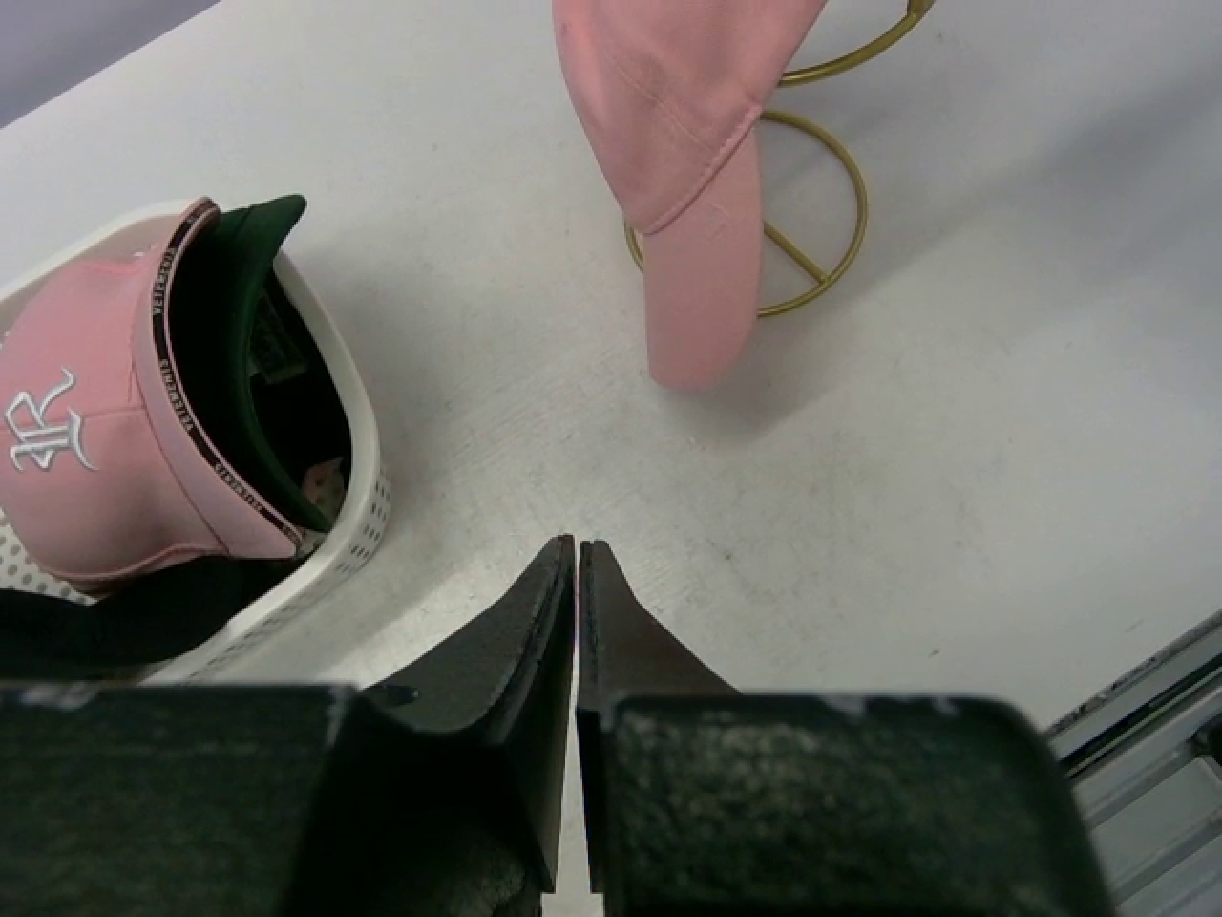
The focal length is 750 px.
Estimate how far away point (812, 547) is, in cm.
39.7
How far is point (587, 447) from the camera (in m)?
0.427
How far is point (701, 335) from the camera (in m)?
0.327
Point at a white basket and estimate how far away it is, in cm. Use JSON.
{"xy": [350, 545], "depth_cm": 34.3}
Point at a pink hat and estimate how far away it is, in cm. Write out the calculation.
Location: (117, 486)
Edges: (85, 263), (165, 566)
Span in pixels = sqrt((165 - 85)^2 + (566 - 263)^2) = 313 px
Physical span: about 14.9 cm
Depth = focal length * physical span / span in pixels = 750 * 14.9 / 313 = 35.7 cm
